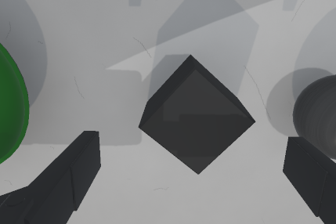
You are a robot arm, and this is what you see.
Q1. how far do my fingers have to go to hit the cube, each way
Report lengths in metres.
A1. right by 0.002 meters, up by 0.011 meters, forward by 0.022 meters

